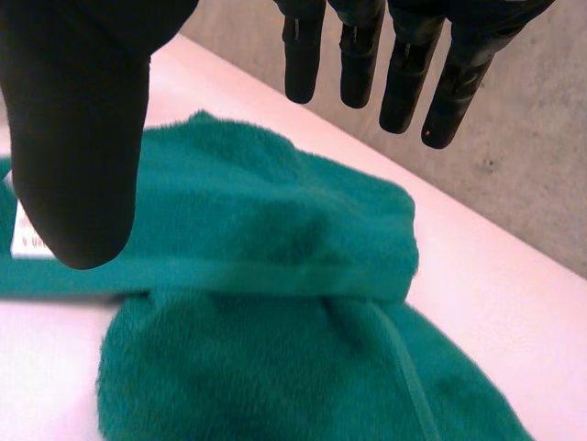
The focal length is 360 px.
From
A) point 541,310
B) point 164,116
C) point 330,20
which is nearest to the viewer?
point 541,310

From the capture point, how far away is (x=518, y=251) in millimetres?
521

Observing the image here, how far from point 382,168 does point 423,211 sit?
0.384 ft

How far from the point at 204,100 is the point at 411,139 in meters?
0.351

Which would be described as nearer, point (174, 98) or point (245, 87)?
point (174, 98)

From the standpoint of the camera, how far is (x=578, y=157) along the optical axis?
0.497 meters

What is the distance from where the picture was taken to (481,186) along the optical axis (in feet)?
1.888

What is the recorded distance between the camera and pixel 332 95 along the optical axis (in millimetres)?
678

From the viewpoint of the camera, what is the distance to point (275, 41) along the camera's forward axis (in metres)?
0.716

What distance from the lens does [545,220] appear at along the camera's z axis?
539 mm

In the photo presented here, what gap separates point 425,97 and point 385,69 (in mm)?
84

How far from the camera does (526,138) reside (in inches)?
20.70

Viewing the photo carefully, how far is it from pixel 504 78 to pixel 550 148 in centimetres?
12.0

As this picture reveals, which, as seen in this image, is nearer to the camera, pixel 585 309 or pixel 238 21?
pixel 585 309

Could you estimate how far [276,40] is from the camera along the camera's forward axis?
71.4cm

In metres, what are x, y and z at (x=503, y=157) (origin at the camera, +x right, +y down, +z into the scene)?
(0.325, -0.091, 0.548)

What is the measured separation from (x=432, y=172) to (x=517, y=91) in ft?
0.547

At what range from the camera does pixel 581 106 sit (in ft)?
1.580

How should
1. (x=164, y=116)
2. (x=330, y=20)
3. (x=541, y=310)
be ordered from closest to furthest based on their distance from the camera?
(x=541, y=310) → (x=164, y=116) → (x=330, y=20)

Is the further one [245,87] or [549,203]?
[245,87]

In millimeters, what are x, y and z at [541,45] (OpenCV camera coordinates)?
(343, -235, 489)

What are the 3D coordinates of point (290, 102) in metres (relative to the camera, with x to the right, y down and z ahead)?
(0.000, -0.226, 0.711)

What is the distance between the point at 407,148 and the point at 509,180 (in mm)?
165
